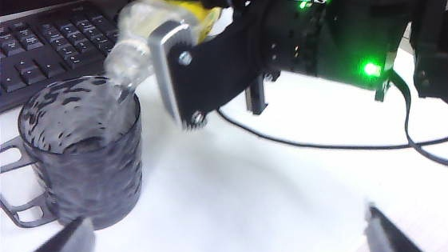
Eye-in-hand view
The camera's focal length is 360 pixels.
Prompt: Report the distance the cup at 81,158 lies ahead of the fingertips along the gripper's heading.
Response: The fingertips would come level with the cup at 81,158 after a forward move of 4.4 inches.

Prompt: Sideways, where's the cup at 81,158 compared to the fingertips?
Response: The left-right offset of the cup at 81,158 with respect to the end effector is 4.2 inches left.

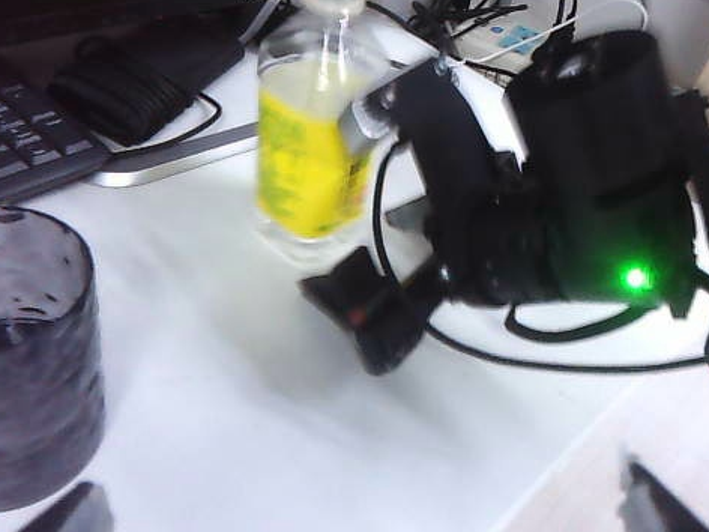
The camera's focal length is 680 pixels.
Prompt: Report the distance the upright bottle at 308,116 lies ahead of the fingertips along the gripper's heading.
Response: The fingertips would come level with the upright bottle at 308,116 after a forward move of 10.2 inches.

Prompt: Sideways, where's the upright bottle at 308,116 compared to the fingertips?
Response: The left-right offset of the upright bottle at 308,116 with respect to the end effector is 2.1 inches left.

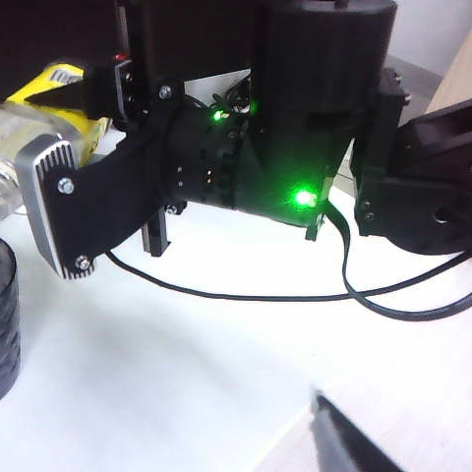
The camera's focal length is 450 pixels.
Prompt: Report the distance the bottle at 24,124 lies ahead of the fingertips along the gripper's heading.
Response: The fingertips would come level with the bottle at 24,124 after a forward move of 7.0 inches.

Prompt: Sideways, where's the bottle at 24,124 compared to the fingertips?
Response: The left-right offset of the bottle at 24,124 with respect to the end effector is 3.2 inches left.

